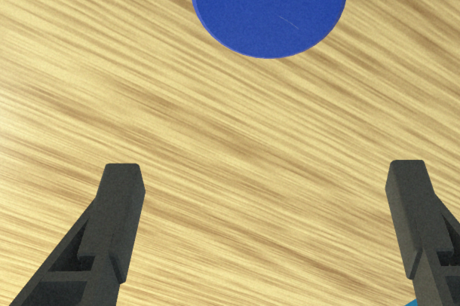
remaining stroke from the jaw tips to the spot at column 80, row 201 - 8 cm
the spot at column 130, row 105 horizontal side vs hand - Left
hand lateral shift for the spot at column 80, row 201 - Left by 9 cm
